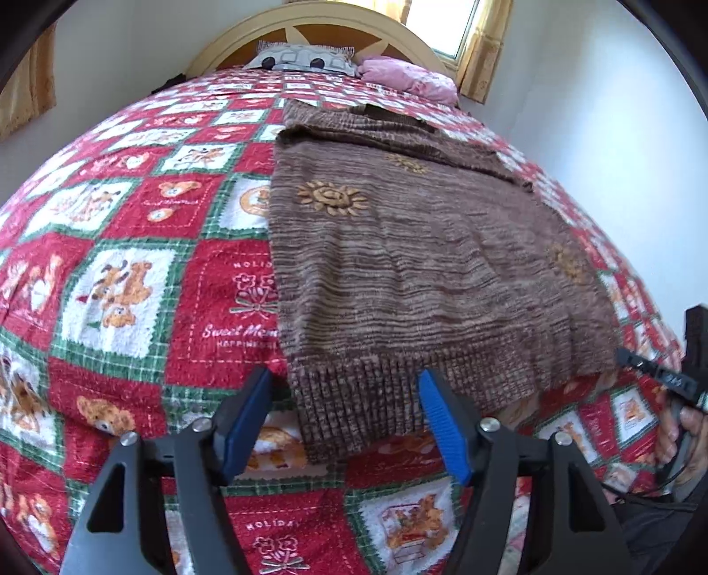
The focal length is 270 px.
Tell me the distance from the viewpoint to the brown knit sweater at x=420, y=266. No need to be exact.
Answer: approx. 0.17 meters
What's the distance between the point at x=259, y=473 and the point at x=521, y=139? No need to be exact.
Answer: approx. 2.58 meters
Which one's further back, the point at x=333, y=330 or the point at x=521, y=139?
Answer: the point at x=521, y=139
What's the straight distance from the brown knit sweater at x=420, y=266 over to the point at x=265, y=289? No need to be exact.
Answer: approx. 0.10 meters
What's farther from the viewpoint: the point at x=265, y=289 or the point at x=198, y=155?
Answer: the point at x=198, y=155
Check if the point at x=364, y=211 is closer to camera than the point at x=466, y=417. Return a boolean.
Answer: false
